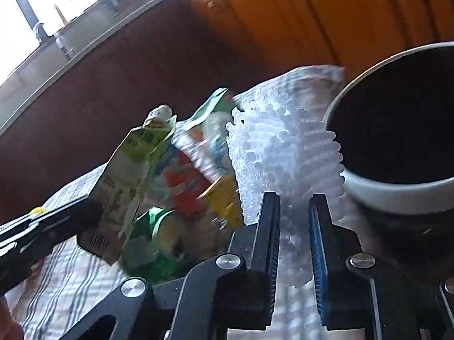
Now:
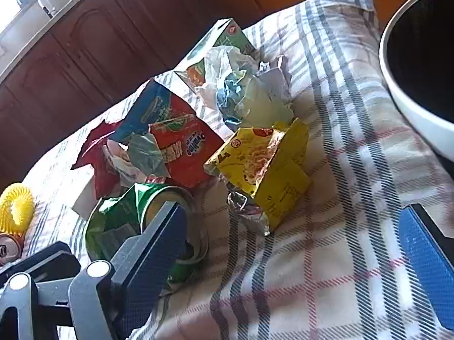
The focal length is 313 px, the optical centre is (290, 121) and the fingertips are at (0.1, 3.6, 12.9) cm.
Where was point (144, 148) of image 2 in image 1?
[157, 186]
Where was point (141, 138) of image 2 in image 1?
[155, 179]
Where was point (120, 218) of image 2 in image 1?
[140, 231]
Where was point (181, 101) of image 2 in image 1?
[184, 154]
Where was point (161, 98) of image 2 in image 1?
[171, 150]
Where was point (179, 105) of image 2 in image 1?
[183, 156]
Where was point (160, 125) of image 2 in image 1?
[170, 170]
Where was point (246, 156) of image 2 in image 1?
[226, 192]
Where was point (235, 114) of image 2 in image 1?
[223, 165]
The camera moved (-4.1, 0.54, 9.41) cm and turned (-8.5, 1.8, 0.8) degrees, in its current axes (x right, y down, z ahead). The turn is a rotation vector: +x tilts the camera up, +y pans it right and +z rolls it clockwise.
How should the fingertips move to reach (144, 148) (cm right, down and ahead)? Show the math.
In image 1: (157, 186)
Lens distortion: too large to triangulate
Estimated depth ≈ 20.3 cm
Right of the camera ≈ -10.3 cm
Down from the camera ≈ 1.9 cm
Offset = (right, down, depth) - fingertips = (-10.3, 1.9, 20.3) - (0.1, 3.6, 12.9) = (-10.4, -1.7, 7.4) cm
If I closed now, would that point be between the fingertips? no
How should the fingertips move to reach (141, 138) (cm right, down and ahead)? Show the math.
In image 1: (155, 179)
Lens distortion: too large to triangulate
Estimated depth ≈ 20.4 cm
Right of the camera ≈ -10.6 cm
Down from the camera ≈ 1.2 cm
Offset = (right, down, depth) - fingertips = (-10.6, 1.2, 20.4) - (0.1, 3.6, 12.9) = (-10.7, -2.4, 7.5) cm
If I closed now, would that point be between the fingertips? no
